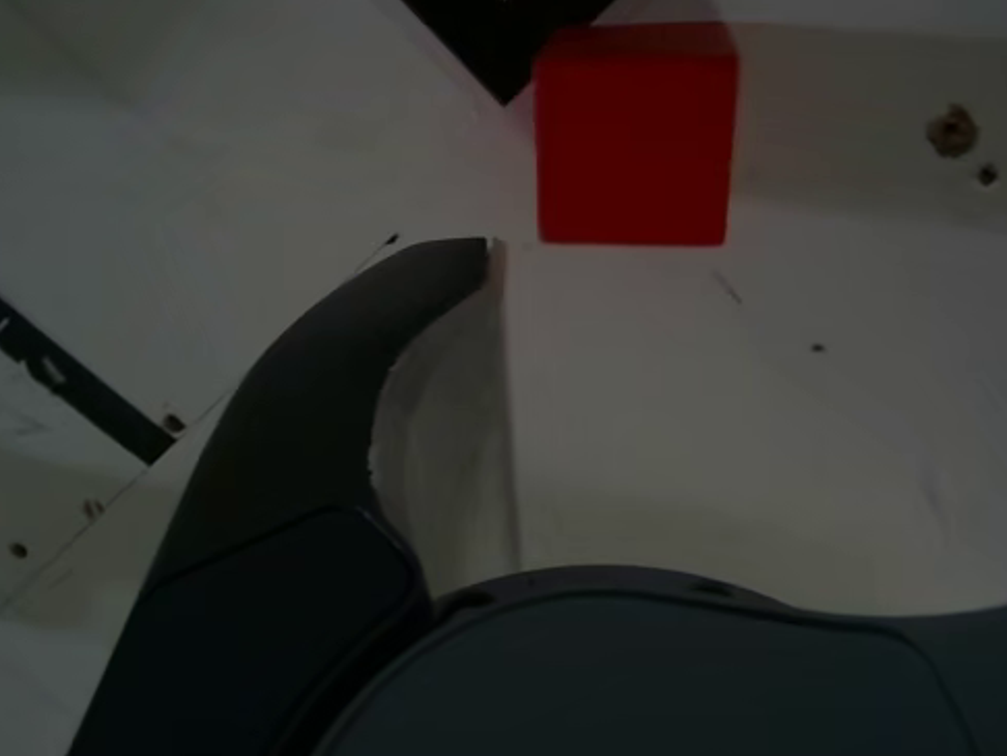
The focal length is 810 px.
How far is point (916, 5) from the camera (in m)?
0.177
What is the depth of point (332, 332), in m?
0.094
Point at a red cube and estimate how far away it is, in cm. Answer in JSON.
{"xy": [637, 137], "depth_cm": 15.7}
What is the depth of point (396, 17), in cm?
20.0
